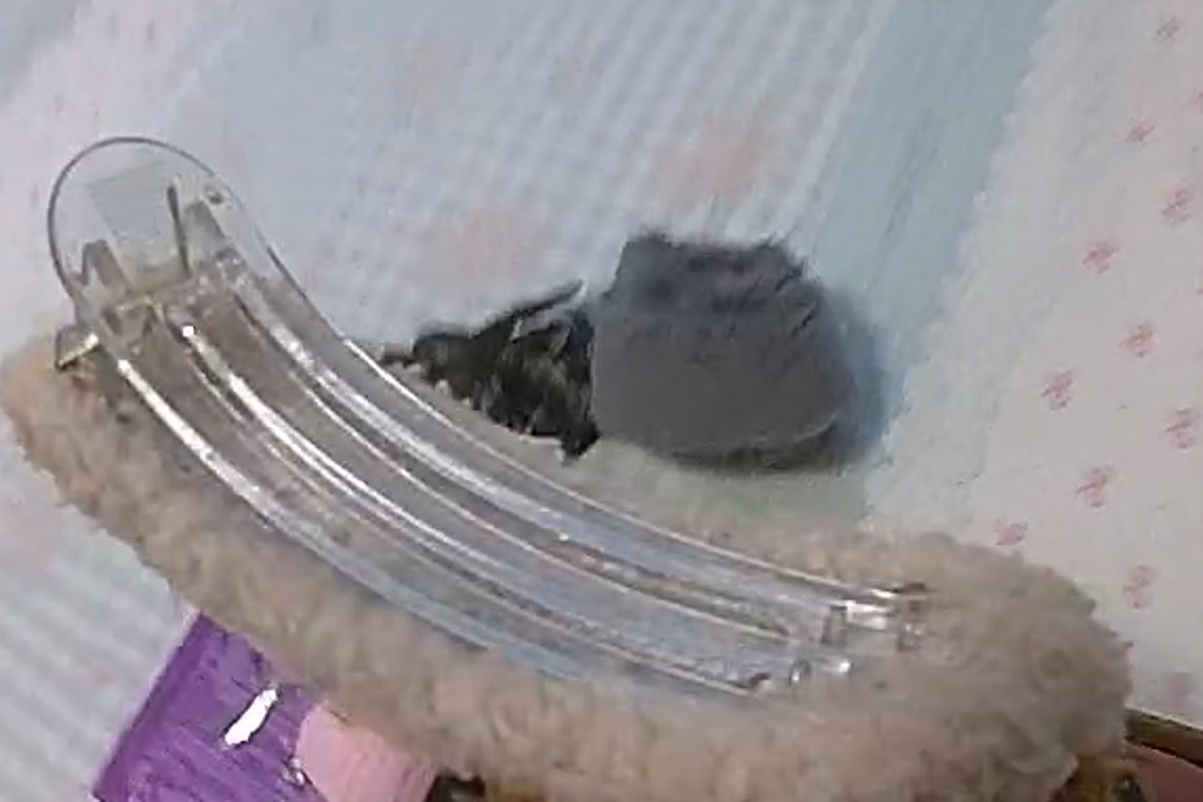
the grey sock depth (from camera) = 0.401m.
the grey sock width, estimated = 0.082m.
